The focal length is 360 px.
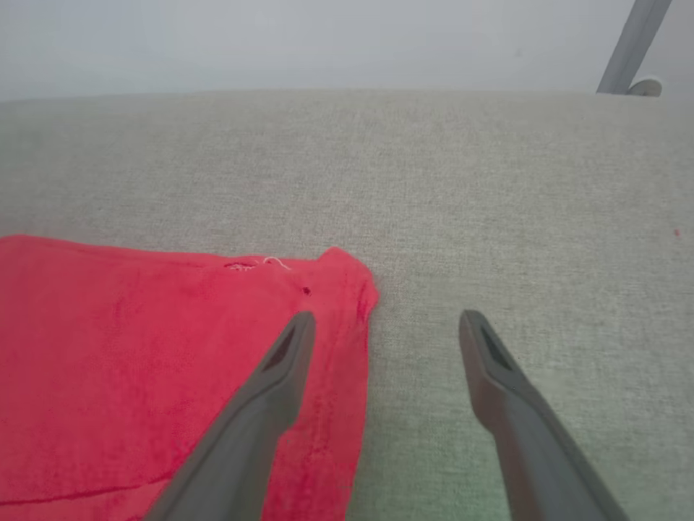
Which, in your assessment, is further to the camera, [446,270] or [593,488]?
[446,270]

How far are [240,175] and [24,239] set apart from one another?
13.0 cm

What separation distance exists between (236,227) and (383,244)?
0.090 m

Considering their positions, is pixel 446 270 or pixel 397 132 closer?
pixel 446 270

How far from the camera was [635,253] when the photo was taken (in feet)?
0.559

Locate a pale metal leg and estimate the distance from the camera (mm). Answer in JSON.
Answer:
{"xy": [632, 44], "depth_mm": 399}

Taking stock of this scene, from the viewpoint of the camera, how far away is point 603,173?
0.209 meters

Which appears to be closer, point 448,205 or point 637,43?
point 448,205

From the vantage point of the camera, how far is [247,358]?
0.158 metres

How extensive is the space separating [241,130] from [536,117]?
0.747 ft

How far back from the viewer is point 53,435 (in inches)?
5.91

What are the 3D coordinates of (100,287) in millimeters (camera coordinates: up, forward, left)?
(-14, 191, 127)

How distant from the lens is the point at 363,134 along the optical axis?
0.261 meters

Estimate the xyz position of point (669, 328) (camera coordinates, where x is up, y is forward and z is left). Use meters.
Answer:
(-0.031, 0.147, -0.149)

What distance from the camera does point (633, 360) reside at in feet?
0.464

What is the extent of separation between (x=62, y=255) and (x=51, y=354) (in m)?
0.063

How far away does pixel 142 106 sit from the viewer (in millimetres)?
338

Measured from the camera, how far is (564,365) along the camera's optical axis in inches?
5.70
